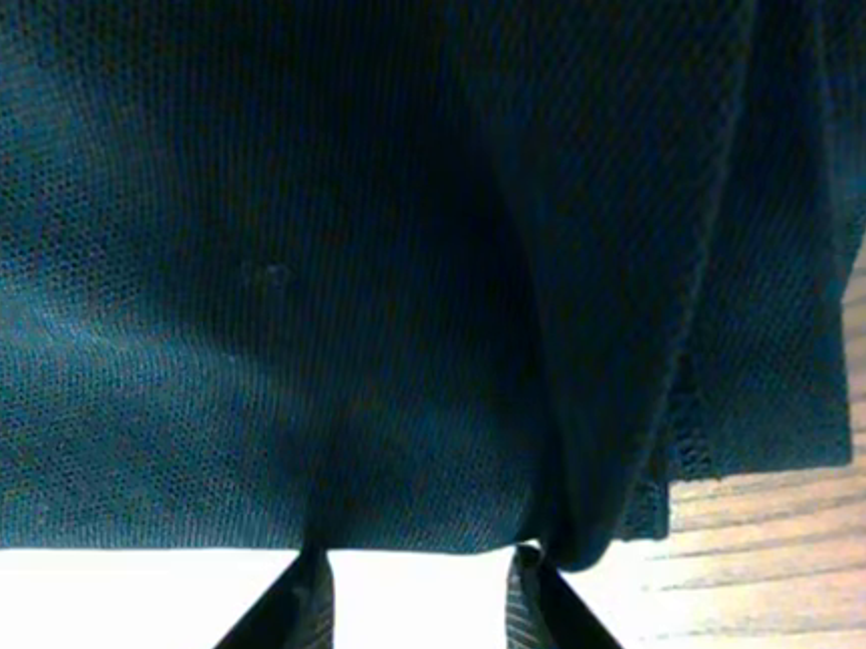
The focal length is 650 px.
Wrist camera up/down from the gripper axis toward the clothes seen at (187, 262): up
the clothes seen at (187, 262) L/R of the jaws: left
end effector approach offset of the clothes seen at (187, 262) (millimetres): 7
